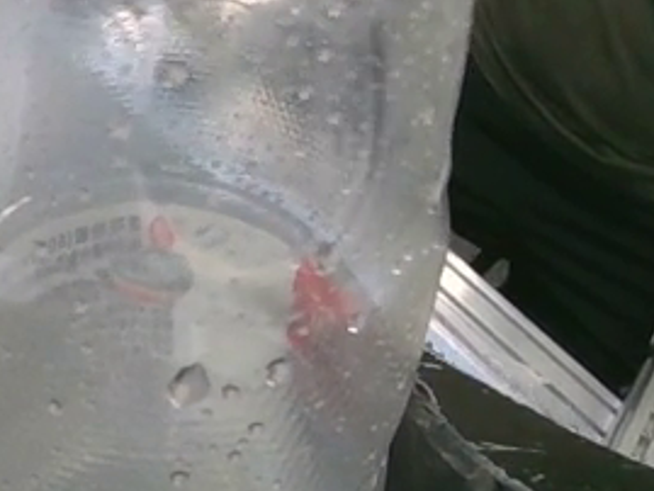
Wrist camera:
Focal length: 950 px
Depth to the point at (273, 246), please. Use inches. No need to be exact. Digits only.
3
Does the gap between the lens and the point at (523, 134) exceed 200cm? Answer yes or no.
No.
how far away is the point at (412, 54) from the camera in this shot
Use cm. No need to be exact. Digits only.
8
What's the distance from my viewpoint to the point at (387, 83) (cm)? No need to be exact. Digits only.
8
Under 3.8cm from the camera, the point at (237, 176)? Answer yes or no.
No.
